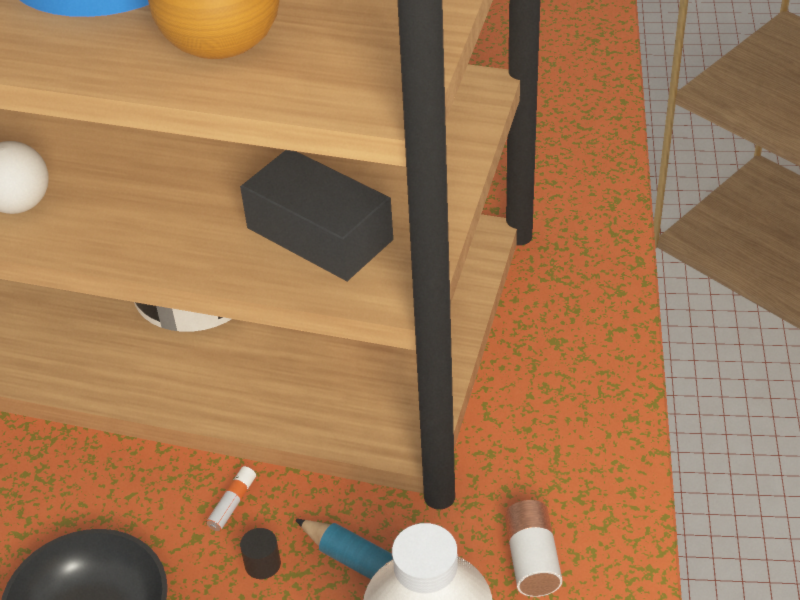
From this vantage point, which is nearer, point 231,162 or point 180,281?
point 180,281

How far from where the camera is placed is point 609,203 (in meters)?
1.028

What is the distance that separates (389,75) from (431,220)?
77 mm

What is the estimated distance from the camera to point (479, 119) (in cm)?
86.9

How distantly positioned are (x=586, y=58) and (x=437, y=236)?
0.521m

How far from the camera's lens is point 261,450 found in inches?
34.07

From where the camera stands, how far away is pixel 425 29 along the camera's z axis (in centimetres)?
59.2

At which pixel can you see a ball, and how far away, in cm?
(21,177), 79.8 cm

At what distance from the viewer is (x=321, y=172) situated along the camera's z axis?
78.8cm

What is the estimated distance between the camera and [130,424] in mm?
884

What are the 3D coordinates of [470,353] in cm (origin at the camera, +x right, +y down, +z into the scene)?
(4.6, 3.5, 90.9)

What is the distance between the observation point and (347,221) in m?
0.759

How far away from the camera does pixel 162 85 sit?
0.690 m

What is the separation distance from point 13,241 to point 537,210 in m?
0.394

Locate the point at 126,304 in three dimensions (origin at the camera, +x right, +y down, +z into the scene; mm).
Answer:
(-189, 3, 954)

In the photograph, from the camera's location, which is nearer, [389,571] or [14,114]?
[389,571]

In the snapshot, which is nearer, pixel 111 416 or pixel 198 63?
pixel 198 63

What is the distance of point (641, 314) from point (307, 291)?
0.922 feet
